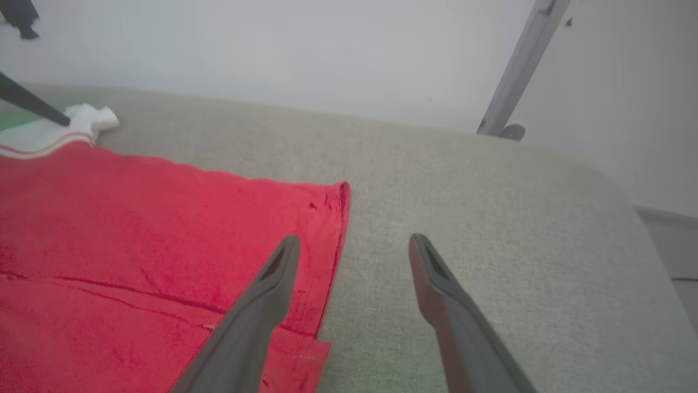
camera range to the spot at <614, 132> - 549 millimeters
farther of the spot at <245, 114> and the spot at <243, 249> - the spot at <245, 114>
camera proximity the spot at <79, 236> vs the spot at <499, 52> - the spot at <79, 236>
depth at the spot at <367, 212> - 249 millimeters
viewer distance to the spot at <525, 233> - 245 millimeters
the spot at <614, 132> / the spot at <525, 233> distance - 531 millimeters
